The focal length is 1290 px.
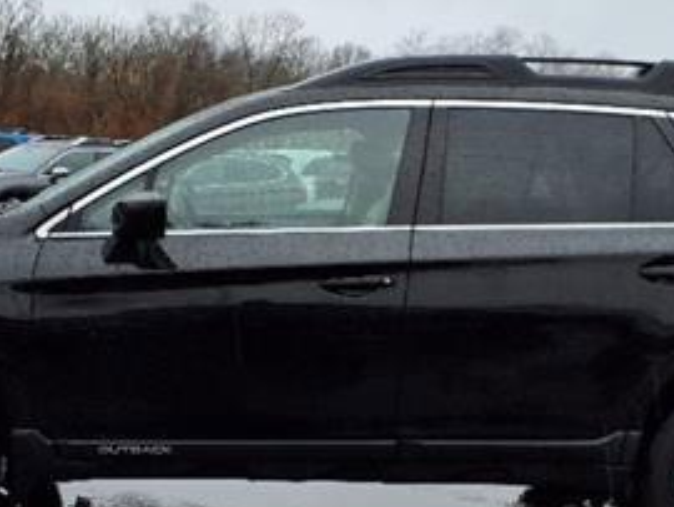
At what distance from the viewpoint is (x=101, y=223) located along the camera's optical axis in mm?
4681

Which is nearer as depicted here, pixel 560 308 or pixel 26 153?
pixel 560 308

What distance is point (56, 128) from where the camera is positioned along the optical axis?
53.6m

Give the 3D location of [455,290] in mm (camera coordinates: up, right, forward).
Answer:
(-136, 426, 4668)

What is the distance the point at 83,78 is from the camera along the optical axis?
5732 centimetres

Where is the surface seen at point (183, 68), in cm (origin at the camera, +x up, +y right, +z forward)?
(843, -704, 5972)

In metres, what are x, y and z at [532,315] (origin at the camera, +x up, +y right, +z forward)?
(-0.23, 0.71, 4.68)

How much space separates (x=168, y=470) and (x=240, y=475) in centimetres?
26

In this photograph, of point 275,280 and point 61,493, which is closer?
point 275,280

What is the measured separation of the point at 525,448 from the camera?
15.5ft

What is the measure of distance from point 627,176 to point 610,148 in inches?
4.9

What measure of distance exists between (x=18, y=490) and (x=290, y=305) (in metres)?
1.22

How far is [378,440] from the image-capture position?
4.69 metres

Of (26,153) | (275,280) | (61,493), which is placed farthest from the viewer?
(26,153)

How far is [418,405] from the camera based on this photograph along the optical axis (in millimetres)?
4686

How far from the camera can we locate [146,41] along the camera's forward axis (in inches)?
2419

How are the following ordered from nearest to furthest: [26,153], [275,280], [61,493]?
[275,280], [61,493], [26,153]

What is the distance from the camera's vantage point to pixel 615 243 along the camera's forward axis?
4.76 m

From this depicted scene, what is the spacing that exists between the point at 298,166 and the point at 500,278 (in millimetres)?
856

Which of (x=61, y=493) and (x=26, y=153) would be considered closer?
(x=61, y=493)

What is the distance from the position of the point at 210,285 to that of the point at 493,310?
1.02 m

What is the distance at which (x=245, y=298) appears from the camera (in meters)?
4.62

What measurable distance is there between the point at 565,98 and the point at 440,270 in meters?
0.85
